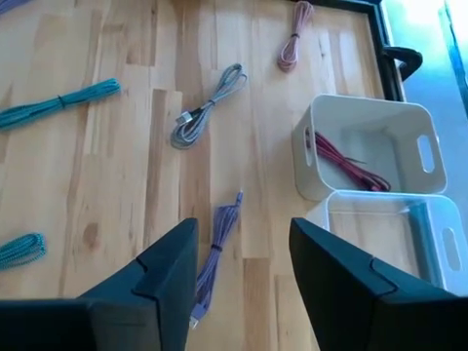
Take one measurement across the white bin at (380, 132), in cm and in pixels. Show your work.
Real span ≈ 20.9 cm
Edge pixels: (294, 149), (437, 140)
Span in the image = √((437 - 294)² + (149 - 140)²) = 143 px
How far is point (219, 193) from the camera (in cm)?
45.1
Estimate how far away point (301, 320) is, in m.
0.419
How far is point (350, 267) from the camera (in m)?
0.069
